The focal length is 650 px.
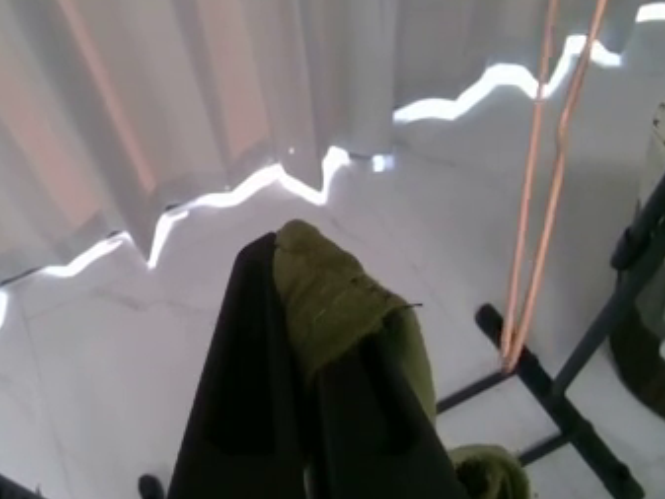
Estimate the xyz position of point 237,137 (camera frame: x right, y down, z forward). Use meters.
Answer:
(-0.199, -0.237, 1.357)

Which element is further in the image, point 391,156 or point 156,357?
point 391,156

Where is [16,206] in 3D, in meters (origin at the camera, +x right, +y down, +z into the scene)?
(-0.612, -0.087, 1.183)

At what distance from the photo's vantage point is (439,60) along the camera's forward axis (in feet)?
4.754

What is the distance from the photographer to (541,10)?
1.466 m

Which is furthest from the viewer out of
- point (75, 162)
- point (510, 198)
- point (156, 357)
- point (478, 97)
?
point (478, 97)

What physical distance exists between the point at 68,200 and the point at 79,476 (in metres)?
0.543

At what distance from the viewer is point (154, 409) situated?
3.962ft

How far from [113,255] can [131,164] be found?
250mm

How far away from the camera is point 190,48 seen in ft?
3.654

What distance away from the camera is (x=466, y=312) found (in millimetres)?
1302

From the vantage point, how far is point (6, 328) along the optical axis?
4.289 ft

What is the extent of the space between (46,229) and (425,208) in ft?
2.647

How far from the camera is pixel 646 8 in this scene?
5.473 feet

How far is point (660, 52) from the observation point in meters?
1.643

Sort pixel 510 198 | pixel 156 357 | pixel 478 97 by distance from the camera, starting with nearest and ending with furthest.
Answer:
pixel 156 357 → pixel 510 198 → pixel 478 97

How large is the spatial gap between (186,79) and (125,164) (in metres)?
0.209

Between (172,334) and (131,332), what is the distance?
9.1cm

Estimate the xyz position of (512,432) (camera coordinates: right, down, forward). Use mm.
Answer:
(309, 321, 1170)

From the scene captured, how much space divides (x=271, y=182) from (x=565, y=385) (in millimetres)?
741

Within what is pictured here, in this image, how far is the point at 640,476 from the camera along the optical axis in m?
1.131

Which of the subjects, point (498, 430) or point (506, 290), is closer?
point (498, 430)
